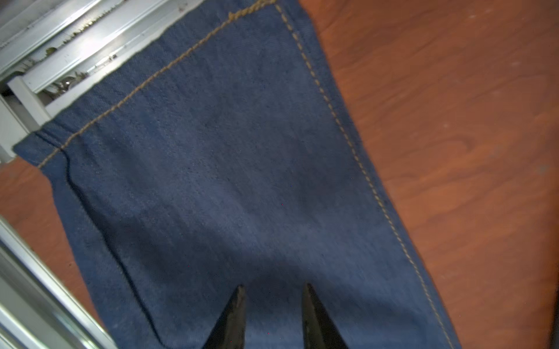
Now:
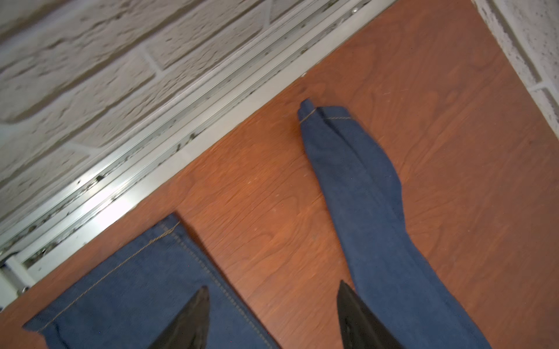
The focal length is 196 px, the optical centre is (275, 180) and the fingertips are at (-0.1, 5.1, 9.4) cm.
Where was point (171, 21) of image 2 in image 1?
out of view
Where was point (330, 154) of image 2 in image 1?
out of view
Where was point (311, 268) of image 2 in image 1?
[512, 221]
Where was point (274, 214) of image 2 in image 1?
[491, 104]
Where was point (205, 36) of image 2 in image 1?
out of view
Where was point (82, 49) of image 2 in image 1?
out of view
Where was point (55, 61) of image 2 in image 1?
out of view
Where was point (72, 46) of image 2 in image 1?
out of view
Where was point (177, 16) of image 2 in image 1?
out of view
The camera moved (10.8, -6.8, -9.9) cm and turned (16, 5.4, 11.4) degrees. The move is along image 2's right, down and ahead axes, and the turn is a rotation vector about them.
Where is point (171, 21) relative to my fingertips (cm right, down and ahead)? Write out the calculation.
Same point in image 1: out of view, so can't triangulate
Depth by eye ≈ 16.7 cm
Right of the camera ≈ -8.8 cm
Down from the camera ≈ -12.7 cm
From the fingertips = (right, down, depth) - fingertips = (-8.8, -12.7, 16.7) - (-0.1, 5.1, 9.4) = (-8.7, -17.8, 7.3) cm
If I closed now, would that point be between the fingertips? no
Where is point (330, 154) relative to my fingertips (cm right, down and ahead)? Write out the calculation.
Same point in image 1: out of view, so can't triangulate
Depth by eye ≈ 24.6 cm
Right of the camera ≈ 7.0 cm
Down from the camera ≈ -3.1 cm
From the fingertips = (right, down, depth) - fingertips = (7.0, -3.1, 24.6) - (-0.1, 5.1, 9.4) = (7.1, -8.2, 15.2) cm
If I closed now, would that point be between the fingertips? no
